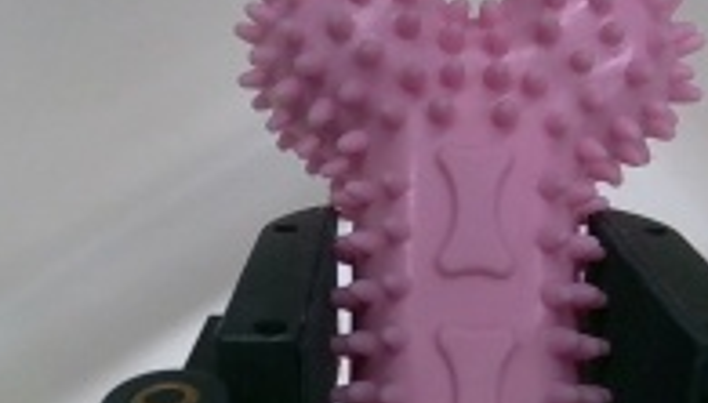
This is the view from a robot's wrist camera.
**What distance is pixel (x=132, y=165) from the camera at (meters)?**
0.224 m

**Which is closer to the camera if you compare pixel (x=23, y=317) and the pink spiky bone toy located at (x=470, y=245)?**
the pink spiky bone toy located at (x=470, y=245)

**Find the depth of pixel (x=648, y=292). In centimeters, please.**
8.1 cm

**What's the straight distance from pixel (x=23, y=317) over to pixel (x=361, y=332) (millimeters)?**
168 mm

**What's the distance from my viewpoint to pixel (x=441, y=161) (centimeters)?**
9.0 cm

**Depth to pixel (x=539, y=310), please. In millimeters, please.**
86 mm

